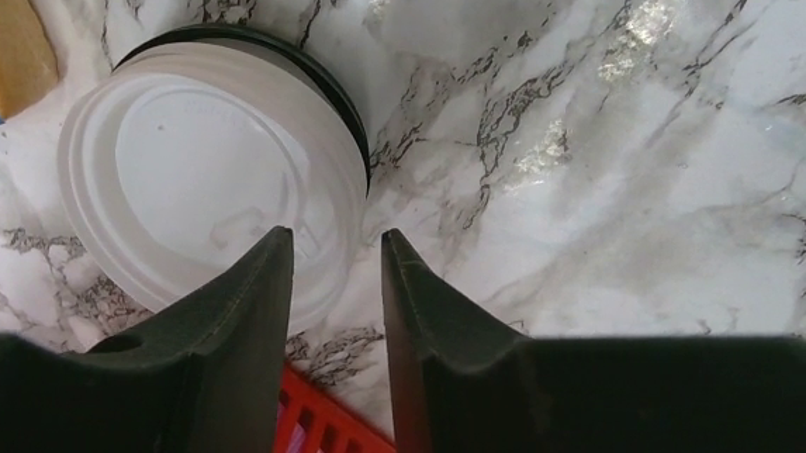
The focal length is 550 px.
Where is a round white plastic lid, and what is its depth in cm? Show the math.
Location: (204, 147)
Endpoints: (60, 157), (361, 207)
Span in the image = √((361 - 60)² + (207 - 157)²) = 305 px
Actual span ≈ 9.4 cm
Depth = focal length × actual span / span in the image = 550 × 9.4 / 305 = 17.0 cm
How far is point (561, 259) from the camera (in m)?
0.201
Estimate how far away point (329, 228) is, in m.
0.169
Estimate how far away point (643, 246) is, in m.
0.190
